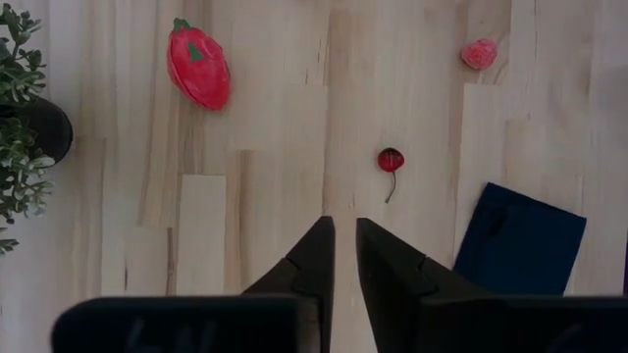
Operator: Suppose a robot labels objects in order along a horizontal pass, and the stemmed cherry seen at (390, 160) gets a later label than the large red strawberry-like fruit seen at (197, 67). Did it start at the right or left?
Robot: Left.
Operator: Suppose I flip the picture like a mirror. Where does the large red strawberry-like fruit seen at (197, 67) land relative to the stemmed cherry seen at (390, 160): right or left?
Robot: Right.
